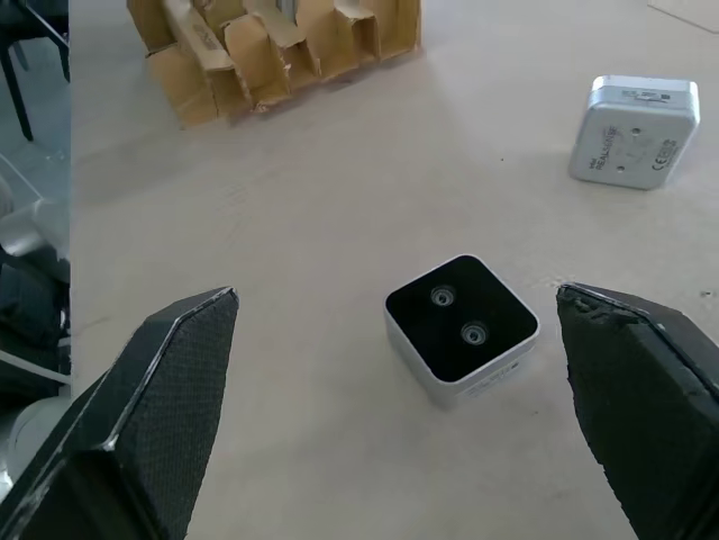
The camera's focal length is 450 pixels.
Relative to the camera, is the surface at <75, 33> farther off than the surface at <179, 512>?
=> Yes.
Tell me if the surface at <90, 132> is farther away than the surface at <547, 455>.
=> Yes.
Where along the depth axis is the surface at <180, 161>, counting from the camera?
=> 0.258 m.
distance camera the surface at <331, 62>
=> 0.286 m.
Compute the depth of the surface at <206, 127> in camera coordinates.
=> 0.276 m.
